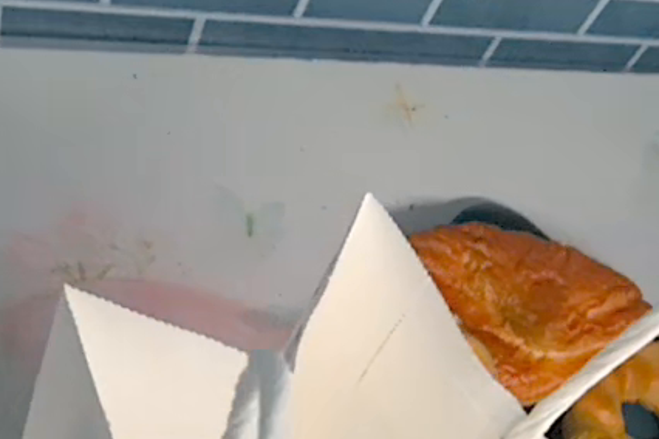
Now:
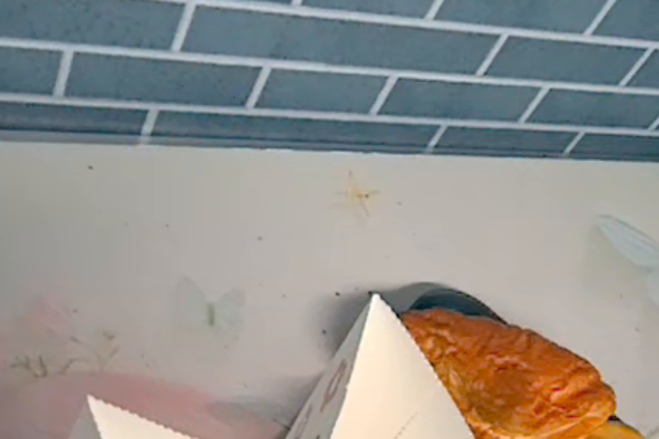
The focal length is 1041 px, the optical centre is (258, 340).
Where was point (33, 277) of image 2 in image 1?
[76, 184]
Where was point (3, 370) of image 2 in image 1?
[45, 273]
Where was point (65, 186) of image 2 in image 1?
[110, 94]
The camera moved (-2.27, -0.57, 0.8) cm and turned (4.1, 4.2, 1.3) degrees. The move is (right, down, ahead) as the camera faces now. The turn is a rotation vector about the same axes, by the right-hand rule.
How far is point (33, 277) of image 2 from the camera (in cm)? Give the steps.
Match in image 1: (76, 184)
Lens distortion: small, but non-square pixels can throw off triangulation
Estimated depth ≈ 58.2 cm
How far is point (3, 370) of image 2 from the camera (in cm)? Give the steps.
Match in image 1: (45, 273)
Lens distortion: small
Without the rotation = (45, 273) rotated by (-4.1, -4.2, -1.3) degrees = (-36, 353)
Disparity in x = -36 − 3 = -39 px
Pixels from centre = -36 − 258 = -294 px
Depth = (focal length × move right − pixels from centre × move ahead) ÷ disparity = (1041 × (-2.27) − (-294) × 0.8) ÷ (-39) = (-2363.07 − (-235.2)) ÷ (-39) = -2127.87 ÷ (-39) = 54.6 cm
